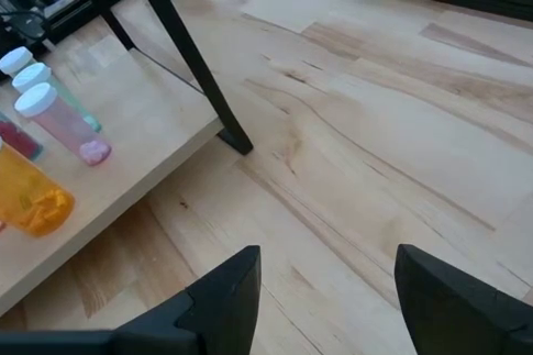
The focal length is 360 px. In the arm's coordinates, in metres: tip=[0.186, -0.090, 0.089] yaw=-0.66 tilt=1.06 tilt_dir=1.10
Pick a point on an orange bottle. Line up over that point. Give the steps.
Orange bottle: at (12, 180)
Spot straight below the gripper: (377, 350)
Gap right in the picture ≈ -0.195 m
Gap up in the picture ≈ 0.090 m
Picture right, in the arm's axes = (cos(yaw), sin(yaw)) = (cos(-0.66), sin(-0.66)) = (0.790, -0.613)
Picture up, in the arm's axes = (-sin(yaw), cos(yaw)) = (0.613, 0.790)
Move = gap right × picture right + gap up × picture up = -0.195 × (0.790, -0.613) + 0.090 × (0.613, 0.790) = (-0.099, 0.191) m
Goal = tip + move = (0.186, -0.090) + (-0.099, 0.191) = (0.087, 0.101) m
Distance to move = √((-0.099)² + 0.191²) = 0.215 m
Lined up to begin with (within 0.02 m)? 0.215 ≥ 0.02, so no
